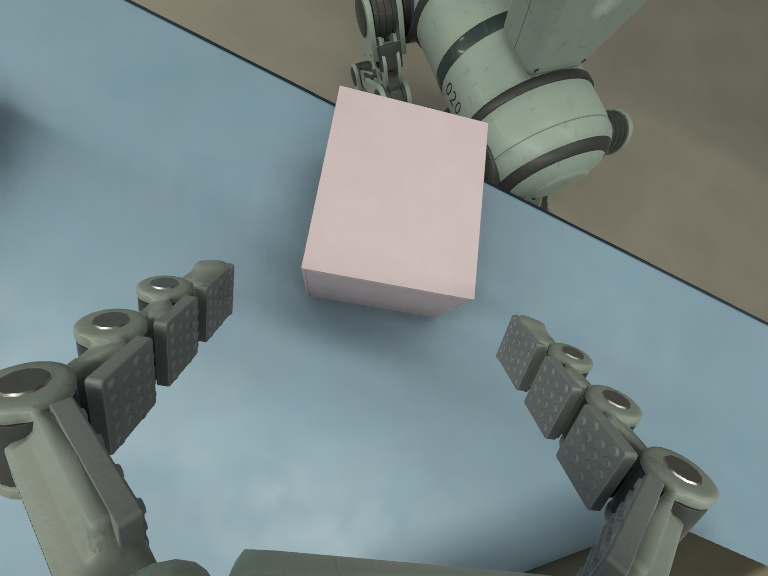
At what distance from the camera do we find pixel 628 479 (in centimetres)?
9.1

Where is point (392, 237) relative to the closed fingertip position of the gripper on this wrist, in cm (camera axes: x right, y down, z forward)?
(0.8, -3.7, 3.4)

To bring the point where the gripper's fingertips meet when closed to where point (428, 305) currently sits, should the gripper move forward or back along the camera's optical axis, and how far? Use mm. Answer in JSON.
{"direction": "forward", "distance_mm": 61}

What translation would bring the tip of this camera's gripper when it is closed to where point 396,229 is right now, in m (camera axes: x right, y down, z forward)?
(0.011, -0.041, 0.035)

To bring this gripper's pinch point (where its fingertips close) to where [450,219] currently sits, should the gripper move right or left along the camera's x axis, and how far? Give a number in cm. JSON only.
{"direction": "right", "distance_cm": 4.0}

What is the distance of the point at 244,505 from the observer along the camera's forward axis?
0.200 m

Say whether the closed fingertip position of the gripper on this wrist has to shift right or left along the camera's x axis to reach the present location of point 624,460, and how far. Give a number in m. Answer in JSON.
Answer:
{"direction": "right", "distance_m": 0.064}

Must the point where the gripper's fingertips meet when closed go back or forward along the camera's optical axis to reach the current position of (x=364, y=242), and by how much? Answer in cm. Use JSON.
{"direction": "forward", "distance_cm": 3.0}

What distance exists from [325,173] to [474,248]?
0.089m

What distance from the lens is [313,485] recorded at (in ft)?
0.684

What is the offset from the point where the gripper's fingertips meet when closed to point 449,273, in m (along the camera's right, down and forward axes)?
(0.038, -0.018, 0.034)

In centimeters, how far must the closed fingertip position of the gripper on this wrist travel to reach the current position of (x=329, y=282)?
5.1

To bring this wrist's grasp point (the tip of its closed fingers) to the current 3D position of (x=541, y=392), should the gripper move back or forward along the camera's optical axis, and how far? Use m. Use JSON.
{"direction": "back", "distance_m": 0.027}

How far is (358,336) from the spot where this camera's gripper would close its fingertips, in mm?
87

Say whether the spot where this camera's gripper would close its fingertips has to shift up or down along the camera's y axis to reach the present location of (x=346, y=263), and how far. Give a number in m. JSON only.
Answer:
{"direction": "up", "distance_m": 0.023}

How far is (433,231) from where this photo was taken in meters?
0.188

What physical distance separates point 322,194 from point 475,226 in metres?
0.084

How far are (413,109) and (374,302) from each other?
117mm

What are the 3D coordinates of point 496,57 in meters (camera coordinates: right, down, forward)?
(0.192, -0.394, 0.600)

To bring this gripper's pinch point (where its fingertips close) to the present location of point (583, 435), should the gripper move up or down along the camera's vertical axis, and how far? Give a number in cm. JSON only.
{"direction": "down", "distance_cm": 3.1}
